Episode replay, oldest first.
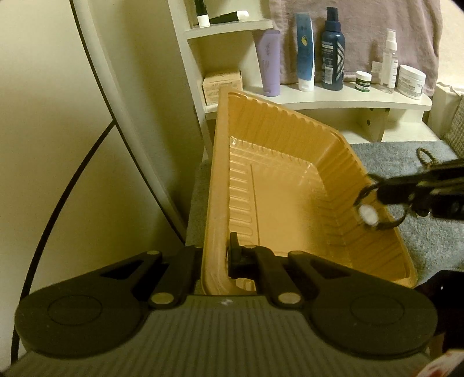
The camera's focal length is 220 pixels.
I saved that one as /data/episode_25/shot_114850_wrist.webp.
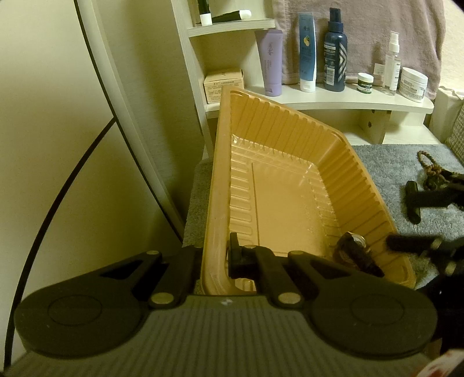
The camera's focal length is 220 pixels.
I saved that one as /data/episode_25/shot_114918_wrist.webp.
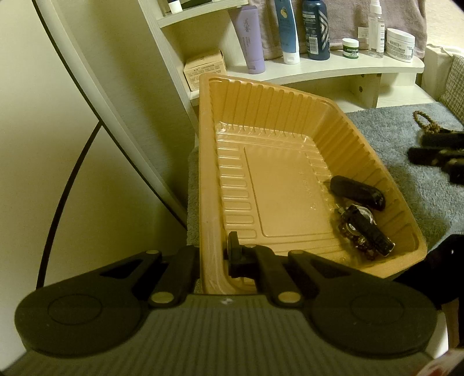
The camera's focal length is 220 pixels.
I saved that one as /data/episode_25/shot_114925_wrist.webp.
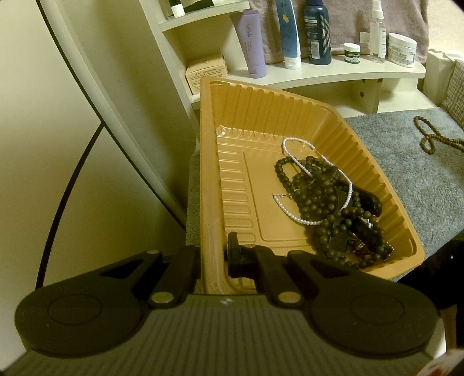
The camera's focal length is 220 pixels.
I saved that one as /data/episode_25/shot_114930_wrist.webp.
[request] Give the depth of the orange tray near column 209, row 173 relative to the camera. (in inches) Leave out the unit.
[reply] 5.6
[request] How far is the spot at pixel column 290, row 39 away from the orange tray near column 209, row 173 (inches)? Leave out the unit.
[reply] 10.5
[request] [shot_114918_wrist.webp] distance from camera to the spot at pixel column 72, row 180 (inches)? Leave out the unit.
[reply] 9.5
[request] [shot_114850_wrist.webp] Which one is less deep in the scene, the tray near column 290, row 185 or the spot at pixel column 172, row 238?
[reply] tray near column 290, row 185
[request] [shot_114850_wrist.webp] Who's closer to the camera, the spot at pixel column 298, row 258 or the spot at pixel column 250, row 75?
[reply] spot at pixel column 298, row 258
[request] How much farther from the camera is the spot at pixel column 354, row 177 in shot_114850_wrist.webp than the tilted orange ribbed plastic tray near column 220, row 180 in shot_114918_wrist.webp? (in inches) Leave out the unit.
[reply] 4.2
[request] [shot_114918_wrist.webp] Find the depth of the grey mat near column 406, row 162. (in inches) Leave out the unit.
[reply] 11.8
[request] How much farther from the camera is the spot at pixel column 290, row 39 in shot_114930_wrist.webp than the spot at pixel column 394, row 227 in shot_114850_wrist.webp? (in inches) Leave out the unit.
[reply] 3.6
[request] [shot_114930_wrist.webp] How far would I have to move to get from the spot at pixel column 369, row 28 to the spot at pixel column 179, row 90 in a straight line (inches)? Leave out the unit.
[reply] 14.5
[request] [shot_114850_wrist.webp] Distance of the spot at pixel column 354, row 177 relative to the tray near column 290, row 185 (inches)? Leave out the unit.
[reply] 3.5
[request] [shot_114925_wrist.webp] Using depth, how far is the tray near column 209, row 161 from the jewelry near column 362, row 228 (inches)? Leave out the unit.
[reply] 6.4
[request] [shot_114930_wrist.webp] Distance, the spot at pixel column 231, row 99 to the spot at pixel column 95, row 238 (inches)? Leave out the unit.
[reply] 10.8
